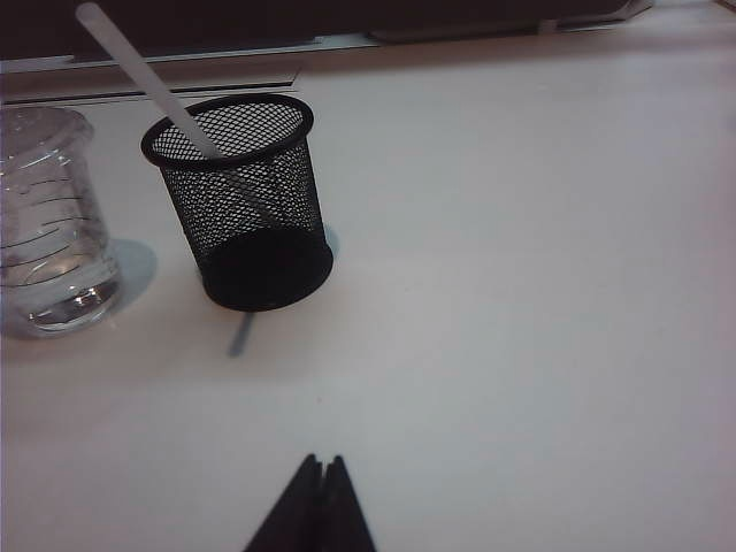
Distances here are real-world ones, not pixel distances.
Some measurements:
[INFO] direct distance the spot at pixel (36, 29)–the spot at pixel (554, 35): 70.7 cm
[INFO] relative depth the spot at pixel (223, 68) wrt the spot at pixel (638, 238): 36.1 cm
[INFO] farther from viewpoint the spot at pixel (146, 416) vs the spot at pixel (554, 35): The spot at pixel (554, 35)
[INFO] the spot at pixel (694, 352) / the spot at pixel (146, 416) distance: 27.0 cm
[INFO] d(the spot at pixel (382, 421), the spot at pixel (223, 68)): 60.3 cm
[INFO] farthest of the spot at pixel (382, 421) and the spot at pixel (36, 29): The spot at pixel (36, 29)
